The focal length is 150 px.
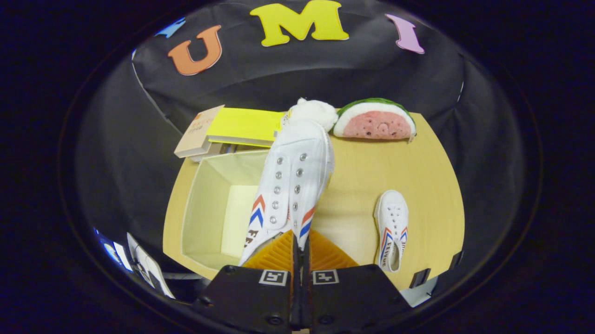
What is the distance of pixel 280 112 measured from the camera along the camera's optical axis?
22.16 inches

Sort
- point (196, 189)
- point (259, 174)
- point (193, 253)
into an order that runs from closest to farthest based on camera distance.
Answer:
point (193, 253) → point (196, 189) → point (259, 174)

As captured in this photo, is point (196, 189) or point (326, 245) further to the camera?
point (196, 189)

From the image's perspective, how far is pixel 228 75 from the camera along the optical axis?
0.411 metres

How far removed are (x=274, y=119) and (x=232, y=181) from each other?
299 mm

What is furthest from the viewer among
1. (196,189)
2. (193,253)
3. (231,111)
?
(231,111)

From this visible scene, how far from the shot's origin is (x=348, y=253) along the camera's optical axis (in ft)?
0.932

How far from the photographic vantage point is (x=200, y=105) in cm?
53.3

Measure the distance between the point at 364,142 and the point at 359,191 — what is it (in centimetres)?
20.6

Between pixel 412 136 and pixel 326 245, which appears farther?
pixel 412 136

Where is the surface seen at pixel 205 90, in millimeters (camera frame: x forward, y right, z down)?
(457, -423, -405)

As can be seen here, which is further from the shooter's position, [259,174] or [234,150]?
[234,150]

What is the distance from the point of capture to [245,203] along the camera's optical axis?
1.324 ft

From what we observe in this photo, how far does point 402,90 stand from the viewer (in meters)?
0.422

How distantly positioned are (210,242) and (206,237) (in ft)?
0.072

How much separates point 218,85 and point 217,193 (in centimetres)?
49.9

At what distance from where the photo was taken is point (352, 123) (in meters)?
0.406

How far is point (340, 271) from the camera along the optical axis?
0.201 feet

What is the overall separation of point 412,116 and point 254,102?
747mm

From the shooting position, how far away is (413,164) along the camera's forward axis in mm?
378

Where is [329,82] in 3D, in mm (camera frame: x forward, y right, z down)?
(457, 104, -375)

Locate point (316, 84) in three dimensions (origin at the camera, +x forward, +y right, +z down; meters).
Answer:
(0.470, 0.054, -0.370)

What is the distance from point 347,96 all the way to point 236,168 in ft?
1.663
